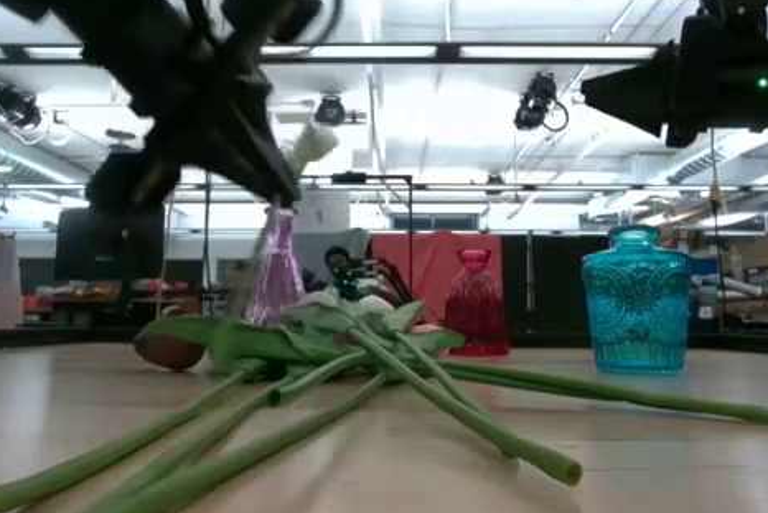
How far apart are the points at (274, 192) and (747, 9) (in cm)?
37.9
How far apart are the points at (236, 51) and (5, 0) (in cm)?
14.2
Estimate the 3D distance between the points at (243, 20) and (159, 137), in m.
0.09
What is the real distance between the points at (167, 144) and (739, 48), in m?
0.43
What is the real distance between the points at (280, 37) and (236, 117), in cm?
7.0
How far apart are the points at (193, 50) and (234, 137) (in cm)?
5.6
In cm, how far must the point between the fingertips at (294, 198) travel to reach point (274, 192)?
1.4
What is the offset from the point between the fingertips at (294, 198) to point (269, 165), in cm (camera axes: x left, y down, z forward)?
1.2, -1.8, -1.6
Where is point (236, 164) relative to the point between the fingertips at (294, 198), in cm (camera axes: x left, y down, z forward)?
3.2, -1.9, -1.6
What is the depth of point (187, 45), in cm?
31.2
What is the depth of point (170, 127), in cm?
32.3
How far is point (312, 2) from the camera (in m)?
0.31
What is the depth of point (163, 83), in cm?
30.8
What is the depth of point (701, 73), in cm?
37.5
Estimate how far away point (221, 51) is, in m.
0.31
